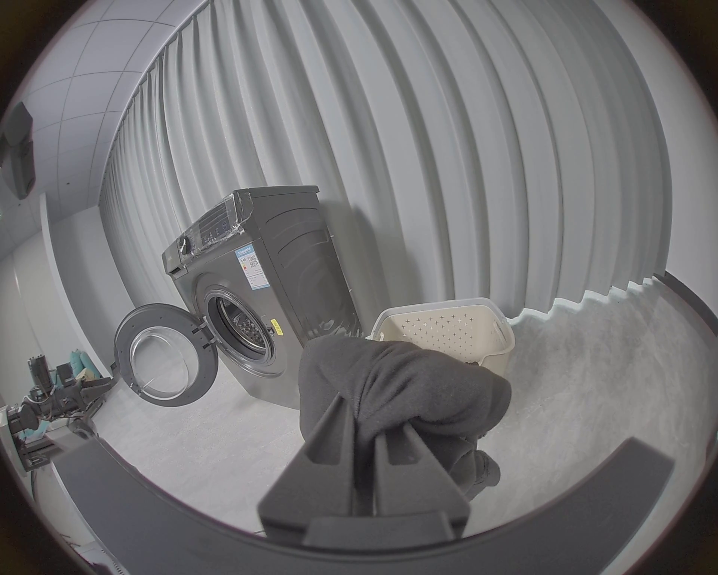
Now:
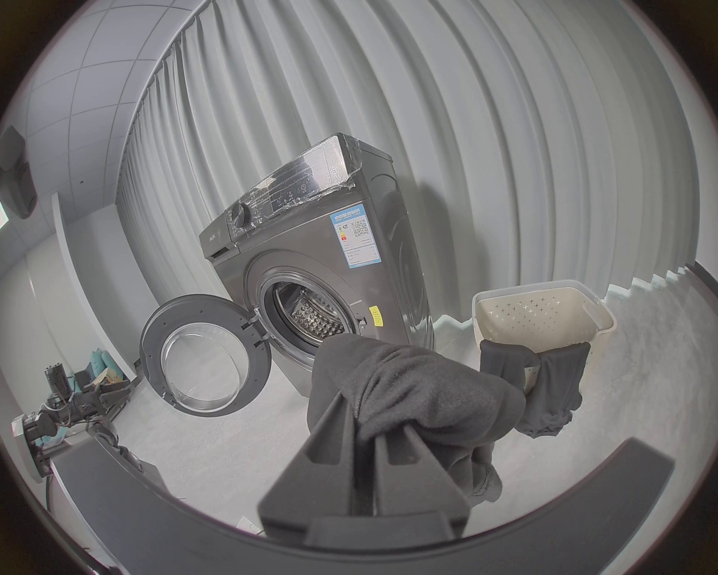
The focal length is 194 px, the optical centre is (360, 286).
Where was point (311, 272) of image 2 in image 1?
[232, 291]
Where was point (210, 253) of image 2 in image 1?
[169, 270]
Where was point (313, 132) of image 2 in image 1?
[262, 160]
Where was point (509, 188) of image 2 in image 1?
[433, 210]
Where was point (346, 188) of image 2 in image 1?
[239, 233]
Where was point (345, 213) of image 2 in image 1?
[243, 250]
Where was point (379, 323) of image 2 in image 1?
[280, 333]
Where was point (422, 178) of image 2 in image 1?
[355, 201]
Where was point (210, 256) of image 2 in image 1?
[169, 272]
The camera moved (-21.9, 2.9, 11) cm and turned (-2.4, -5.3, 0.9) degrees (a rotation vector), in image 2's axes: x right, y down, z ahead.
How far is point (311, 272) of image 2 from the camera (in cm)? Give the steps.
In image 1: (232, 291)
Lens distortion: too large to triangulate
Estimated depth ~ 44.5 cm
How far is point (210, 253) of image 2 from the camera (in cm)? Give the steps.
In image 1: (169, 270)
Lens distortion: too large to triangulate
Estimated depth ~ 53.2 cm
